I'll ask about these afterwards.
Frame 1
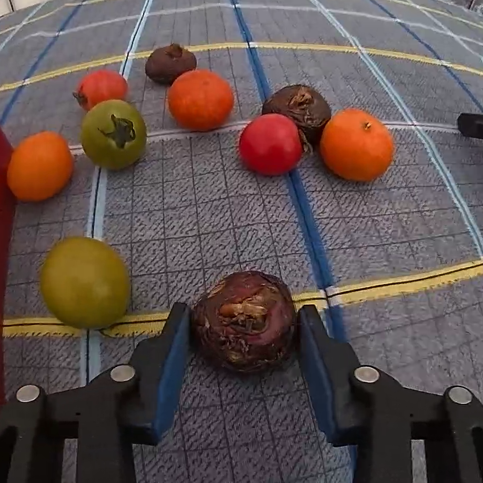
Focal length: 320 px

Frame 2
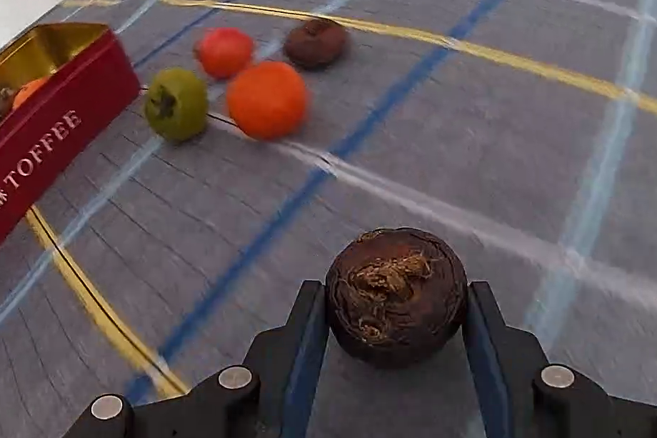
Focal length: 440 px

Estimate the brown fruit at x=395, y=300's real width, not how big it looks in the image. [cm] About 3.5 centimetres
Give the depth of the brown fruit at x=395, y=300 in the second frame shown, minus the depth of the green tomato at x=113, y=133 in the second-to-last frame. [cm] -4.2 centimetres
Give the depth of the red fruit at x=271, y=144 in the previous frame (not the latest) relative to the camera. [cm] About 15.0 centimetres
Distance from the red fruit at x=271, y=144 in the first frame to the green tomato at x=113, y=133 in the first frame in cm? About 7.7 centimetres
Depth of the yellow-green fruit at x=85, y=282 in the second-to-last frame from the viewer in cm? About 10.3 centimetres
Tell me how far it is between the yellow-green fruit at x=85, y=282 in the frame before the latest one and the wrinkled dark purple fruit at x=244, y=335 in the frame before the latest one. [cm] About 5.8 centimetres
